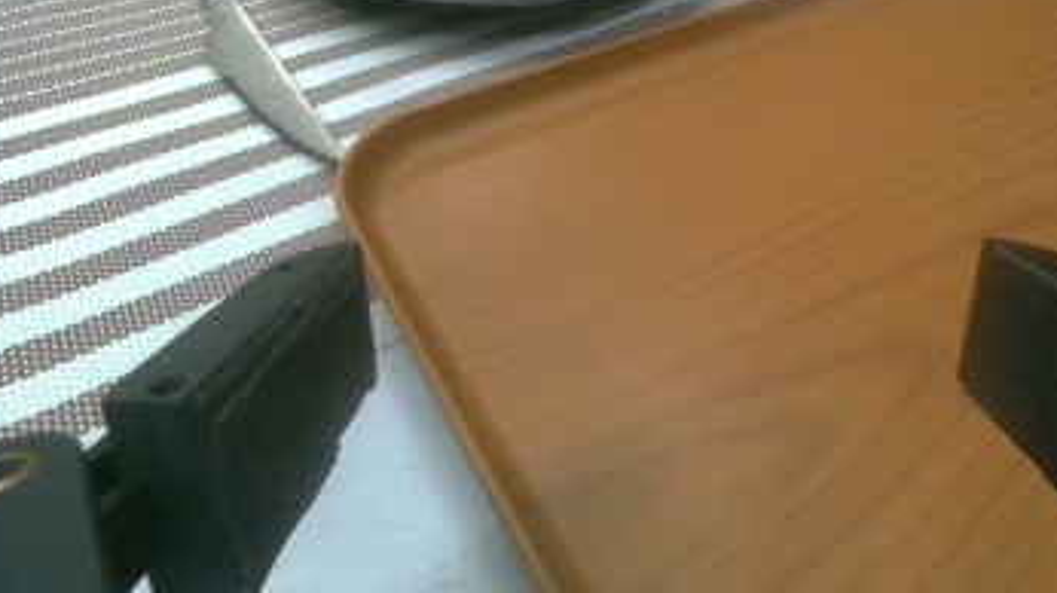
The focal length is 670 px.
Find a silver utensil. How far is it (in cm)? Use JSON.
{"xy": [239, 53], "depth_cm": 24.3}
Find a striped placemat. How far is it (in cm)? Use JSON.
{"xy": [135, 194], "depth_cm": 19.7}
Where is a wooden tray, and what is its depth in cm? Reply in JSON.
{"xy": [670, 227], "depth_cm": 19.6}
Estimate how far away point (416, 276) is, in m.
0.18
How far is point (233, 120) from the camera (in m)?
0.22
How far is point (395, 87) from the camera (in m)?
0.24
